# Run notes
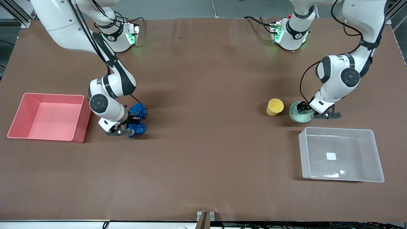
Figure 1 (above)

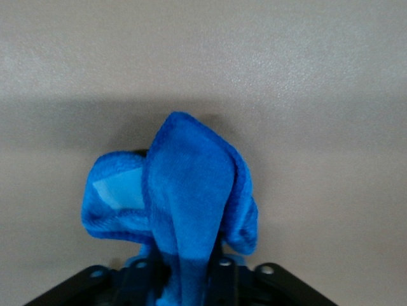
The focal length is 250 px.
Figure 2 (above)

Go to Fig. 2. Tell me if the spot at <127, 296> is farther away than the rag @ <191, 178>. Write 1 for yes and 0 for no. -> 0
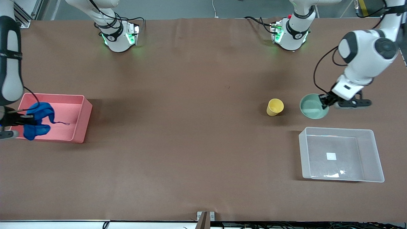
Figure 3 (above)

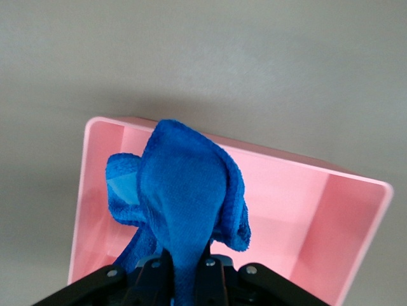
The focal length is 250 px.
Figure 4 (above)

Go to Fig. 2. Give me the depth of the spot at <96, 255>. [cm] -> 16.1 cm.
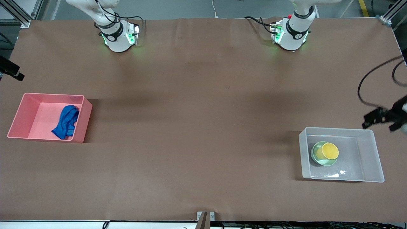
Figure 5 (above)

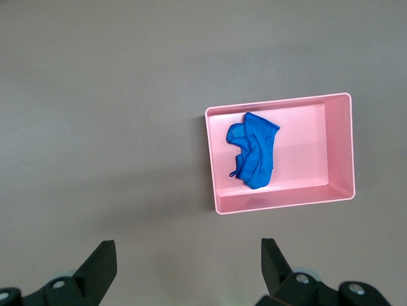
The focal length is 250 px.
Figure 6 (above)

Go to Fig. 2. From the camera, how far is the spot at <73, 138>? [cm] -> 14.2 cm.
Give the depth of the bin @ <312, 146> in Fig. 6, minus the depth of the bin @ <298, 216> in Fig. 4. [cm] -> 27.1 cm.
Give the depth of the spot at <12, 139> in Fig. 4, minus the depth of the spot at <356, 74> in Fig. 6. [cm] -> -28.6 cm.
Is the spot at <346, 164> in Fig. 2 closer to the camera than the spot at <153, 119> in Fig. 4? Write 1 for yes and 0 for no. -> 1
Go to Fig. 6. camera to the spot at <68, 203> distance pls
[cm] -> 65.9 cm.
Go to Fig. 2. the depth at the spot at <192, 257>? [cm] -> 11.1 cm.
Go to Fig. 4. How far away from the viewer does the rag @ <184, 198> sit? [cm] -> 15.2 cm.
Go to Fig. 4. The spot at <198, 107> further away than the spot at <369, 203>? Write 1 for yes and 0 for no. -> 1
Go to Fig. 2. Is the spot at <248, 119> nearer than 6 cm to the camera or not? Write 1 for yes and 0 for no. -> 0
